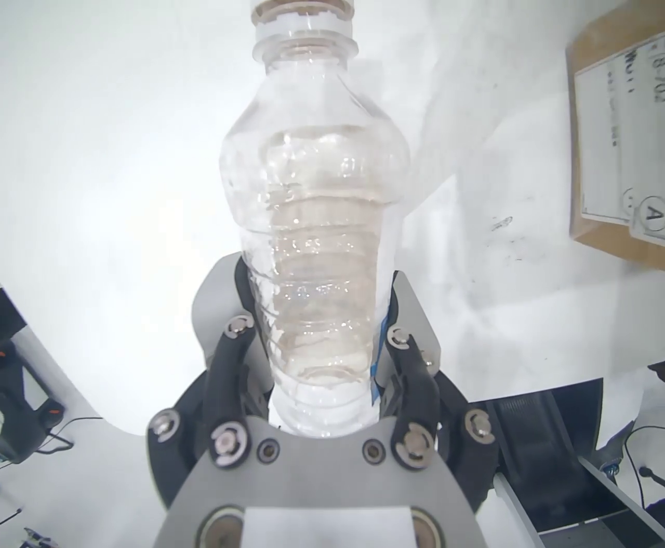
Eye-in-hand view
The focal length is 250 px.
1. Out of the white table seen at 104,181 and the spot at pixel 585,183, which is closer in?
spot at pixel 585,183
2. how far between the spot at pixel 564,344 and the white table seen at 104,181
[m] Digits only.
0.351
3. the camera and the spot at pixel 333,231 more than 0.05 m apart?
Yes.
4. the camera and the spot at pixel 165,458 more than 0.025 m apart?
Yes.
